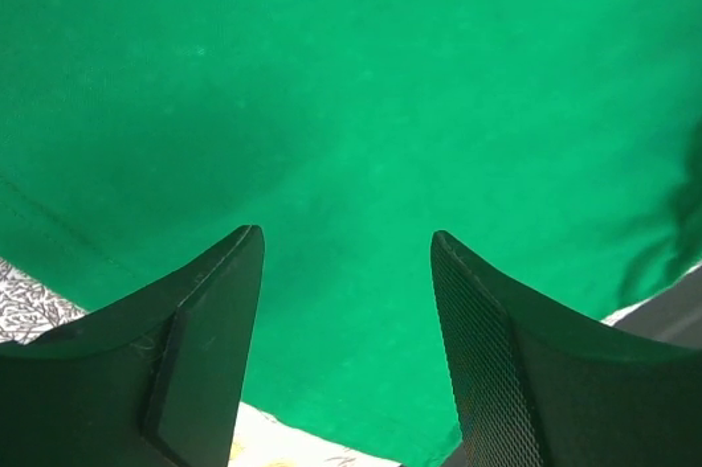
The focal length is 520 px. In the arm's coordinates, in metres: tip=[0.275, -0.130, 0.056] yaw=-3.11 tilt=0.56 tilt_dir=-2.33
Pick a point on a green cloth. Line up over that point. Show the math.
Green cloth: at (355, 56)
Going straight down, the gripper lands at: (295, 176)
Gap right in the image ≈ 0.022 m
Gap up in the image ≈ 0.040 m
Image right, in the arm's axes = (cos(yaw), sin(yaw)) = (cos(-3.11), sin(-3.11)) = (-1.000, -0.032)
Image up, in the arm's axes = (-sin(yaw), cos(yaw)) = (0.032, -1.000)
Move = gap right × image right + gap up × image up = 0.022 × (-1.000, -0.032) + 0.040 × (0.032, -1.000) = (-0.021, -0.041) m
Goal = tip + move = (0.275, -0.130) + (-0.021, -0.041) = (0.254, -0.171) m
Length of the move = √((-0.021)² + (-0.041)²) = 0.046 m
Lined up already (within 0.02 m)? 0.046 ≥ 0.02, so no
